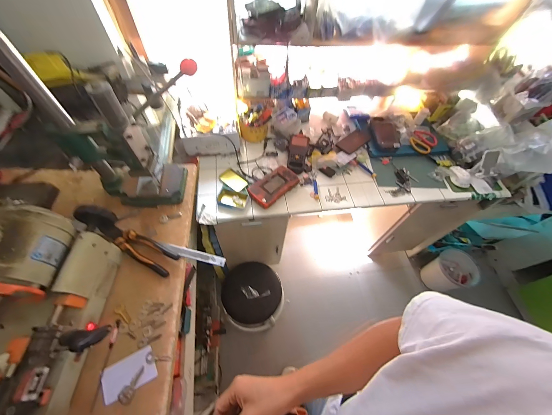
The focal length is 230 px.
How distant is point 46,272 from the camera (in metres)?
0.377

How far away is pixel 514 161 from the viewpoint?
2.658 feet

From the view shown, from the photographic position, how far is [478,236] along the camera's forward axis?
4.540 ft

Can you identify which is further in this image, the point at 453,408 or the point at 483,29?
the point at 483,29

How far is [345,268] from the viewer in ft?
4.682

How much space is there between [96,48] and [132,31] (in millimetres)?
137

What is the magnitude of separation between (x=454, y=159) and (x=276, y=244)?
0.820 metres

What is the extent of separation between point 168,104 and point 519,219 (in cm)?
182.5

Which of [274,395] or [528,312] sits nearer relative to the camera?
[274,395]

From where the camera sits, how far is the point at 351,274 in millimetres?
1421

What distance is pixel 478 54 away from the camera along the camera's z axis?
0.884m

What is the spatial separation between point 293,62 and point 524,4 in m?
0.772

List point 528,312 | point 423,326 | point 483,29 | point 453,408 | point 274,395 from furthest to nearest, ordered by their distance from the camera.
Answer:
point 528,312 → point 483,29 → point 274,395 → point 423,326 → point 453,408

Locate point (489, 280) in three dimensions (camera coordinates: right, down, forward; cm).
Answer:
(134.5, 46.0, 147.3)

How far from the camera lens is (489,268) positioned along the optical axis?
4.877 ft

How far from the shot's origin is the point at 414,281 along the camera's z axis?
1423mm

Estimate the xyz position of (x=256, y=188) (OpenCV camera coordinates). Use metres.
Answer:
(-0.066, -0.066, 0.799)

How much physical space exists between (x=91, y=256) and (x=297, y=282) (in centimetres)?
113.7

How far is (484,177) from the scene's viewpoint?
897 mm

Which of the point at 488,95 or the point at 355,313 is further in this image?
the point at 355,313

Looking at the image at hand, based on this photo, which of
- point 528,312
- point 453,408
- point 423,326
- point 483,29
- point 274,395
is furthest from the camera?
point 528,312

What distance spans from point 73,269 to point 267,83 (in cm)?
81.8

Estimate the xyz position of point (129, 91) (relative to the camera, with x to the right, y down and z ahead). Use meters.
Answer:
(-0.492, -0.389, 0.786)
